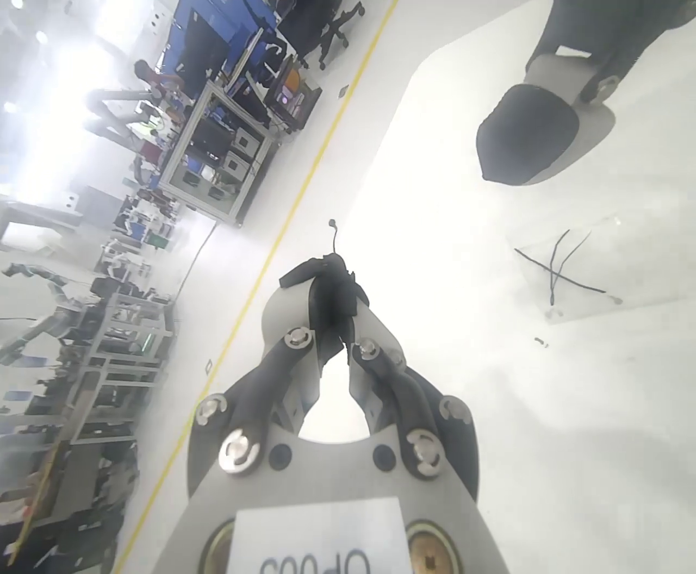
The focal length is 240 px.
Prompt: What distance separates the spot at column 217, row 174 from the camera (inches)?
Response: about 118.2 inches

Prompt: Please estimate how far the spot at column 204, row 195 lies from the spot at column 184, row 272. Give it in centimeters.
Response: about 183.6 centimeters

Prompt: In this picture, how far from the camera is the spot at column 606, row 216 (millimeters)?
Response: about 242 millimeters

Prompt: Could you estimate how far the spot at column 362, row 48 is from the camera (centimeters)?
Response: about 234.1 centimeters

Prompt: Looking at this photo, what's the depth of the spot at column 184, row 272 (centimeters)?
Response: about 412.4 centimeters

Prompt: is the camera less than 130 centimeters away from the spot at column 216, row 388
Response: no

